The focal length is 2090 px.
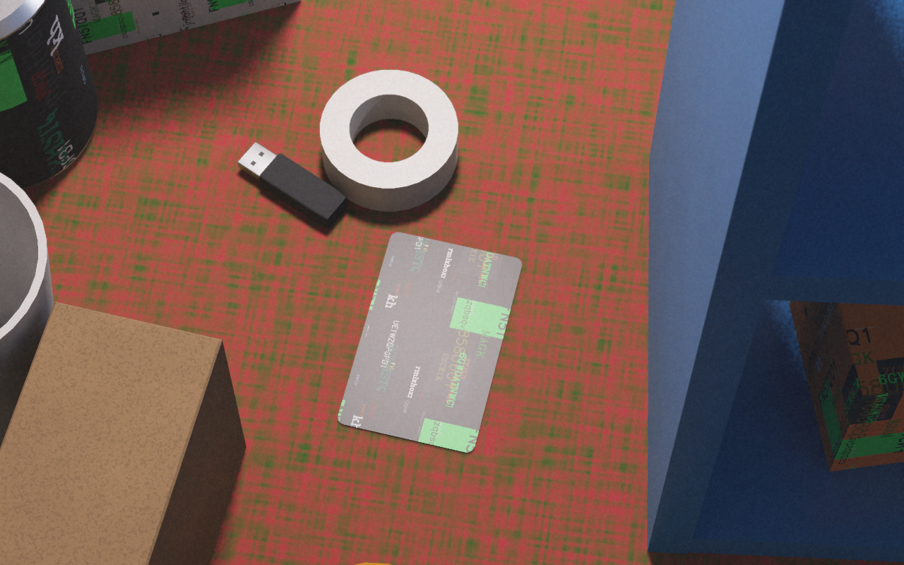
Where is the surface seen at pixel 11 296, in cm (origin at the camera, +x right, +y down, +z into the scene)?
(-16.7, 0.5, 79.6)

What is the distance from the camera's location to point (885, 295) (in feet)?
1.920

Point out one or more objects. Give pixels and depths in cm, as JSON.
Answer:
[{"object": "card", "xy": [431, 342], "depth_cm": 81.6}]

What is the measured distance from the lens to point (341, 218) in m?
0.842

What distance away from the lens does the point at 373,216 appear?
2.765 feet

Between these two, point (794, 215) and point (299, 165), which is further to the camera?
point (299, 165)

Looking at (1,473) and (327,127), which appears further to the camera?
(327,127)

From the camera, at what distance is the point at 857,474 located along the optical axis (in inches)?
30.57

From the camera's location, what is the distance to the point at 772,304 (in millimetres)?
808

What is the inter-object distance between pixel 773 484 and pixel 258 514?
0.192 metres

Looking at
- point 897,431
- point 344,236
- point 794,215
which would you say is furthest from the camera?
point 344,236

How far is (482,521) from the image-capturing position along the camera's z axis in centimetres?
78.4

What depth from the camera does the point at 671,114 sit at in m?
0.750

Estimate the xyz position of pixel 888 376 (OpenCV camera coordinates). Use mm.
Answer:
(150, 32, 720)

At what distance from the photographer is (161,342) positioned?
710 millimetres

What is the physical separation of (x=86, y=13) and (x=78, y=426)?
0.223 m

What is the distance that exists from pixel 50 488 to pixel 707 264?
23.3cm

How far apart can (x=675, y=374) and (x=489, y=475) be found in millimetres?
125
